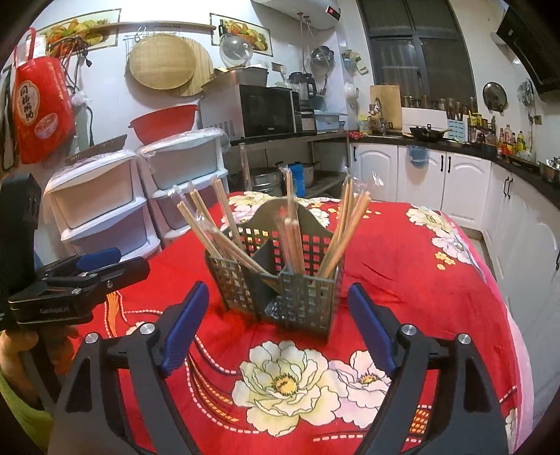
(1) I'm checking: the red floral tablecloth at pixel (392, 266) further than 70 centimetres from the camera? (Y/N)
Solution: N
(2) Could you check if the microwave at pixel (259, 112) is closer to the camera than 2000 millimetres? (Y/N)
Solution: Y
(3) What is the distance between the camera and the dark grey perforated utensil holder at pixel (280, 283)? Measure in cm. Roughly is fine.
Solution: 24 centimetres
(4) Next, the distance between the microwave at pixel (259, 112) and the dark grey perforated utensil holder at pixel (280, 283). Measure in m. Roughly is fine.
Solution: 0.88 metres
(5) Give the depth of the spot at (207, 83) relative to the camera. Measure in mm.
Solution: 876 millimetres
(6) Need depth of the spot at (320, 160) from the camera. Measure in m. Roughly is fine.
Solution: 1.86 metres
